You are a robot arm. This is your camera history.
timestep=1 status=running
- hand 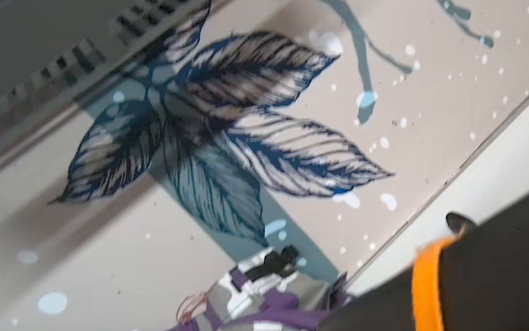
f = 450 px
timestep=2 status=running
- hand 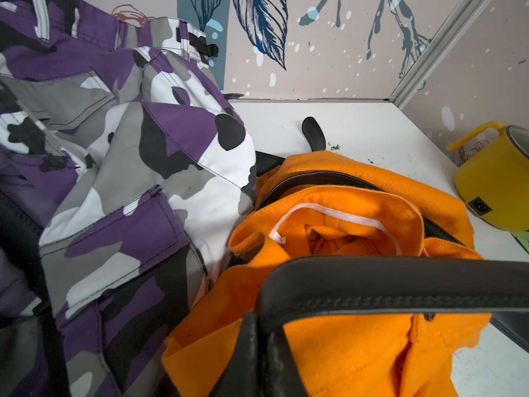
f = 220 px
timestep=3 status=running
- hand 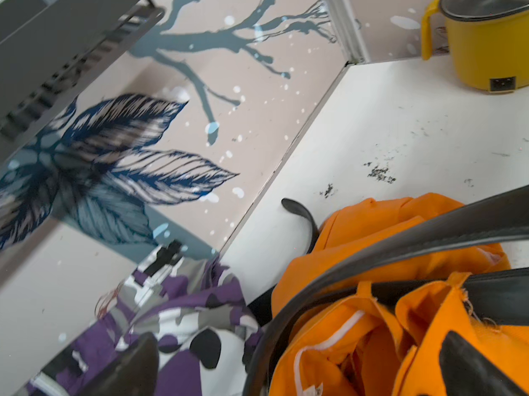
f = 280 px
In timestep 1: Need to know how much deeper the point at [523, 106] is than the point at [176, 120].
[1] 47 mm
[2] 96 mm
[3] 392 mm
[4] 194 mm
[2] 96 mm
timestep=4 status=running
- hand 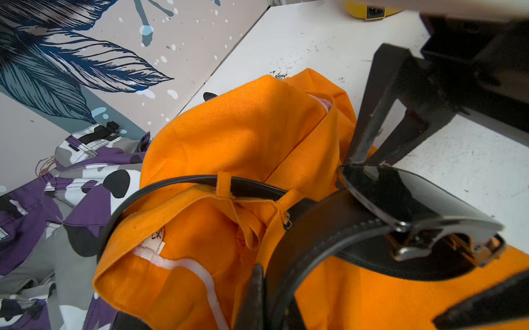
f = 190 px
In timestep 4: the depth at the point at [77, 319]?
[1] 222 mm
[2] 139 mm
[1] 222 mm
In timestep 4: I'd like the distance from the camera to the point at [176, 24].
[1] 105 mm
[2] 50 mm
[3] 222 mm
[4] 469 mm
[4] 469 mm
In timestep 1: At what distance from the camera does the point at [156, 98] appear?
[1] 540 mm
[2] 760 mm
[1] 540 mm
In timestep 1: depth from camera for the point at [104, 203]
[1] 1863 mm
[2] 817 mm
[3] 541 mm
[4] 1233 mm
[3] 541 mm
